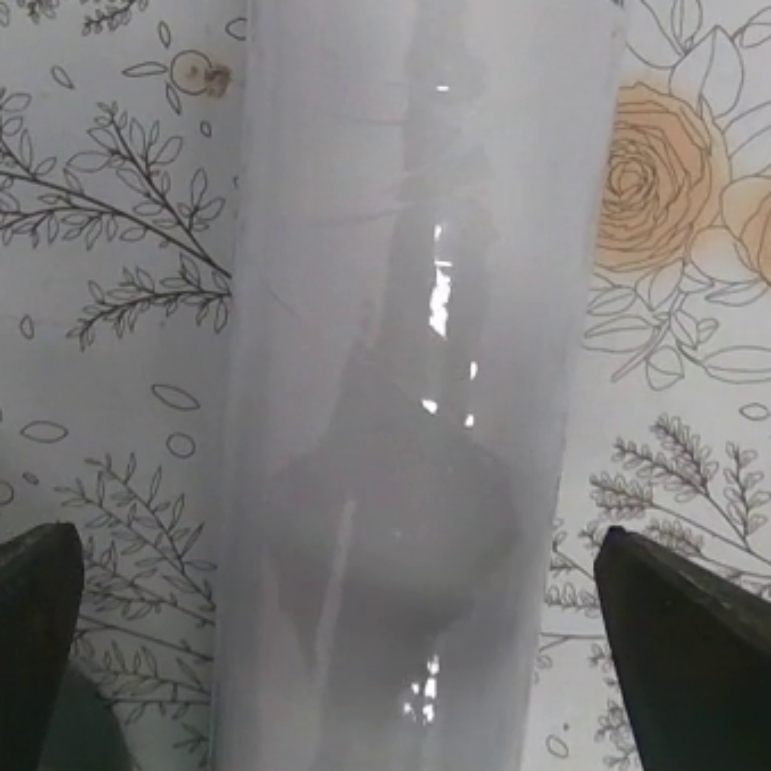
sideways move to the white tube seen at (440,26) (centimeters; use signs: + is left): -1.4
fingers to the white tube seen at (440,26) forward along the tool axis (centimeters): 4.8
